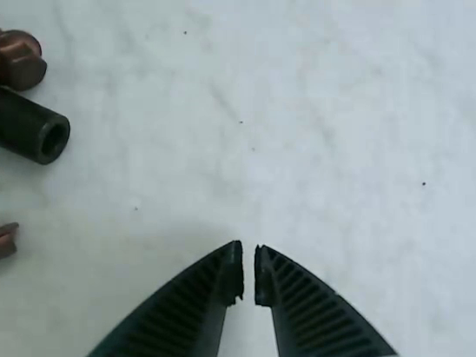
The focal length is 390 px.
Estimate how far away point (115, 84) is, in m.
0.154
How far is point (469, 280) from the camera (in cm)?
15.6
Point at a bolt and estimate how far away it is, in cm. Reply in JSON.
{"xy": [18, 67], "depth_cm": 13.4}
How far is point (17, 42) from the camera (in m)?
0.132
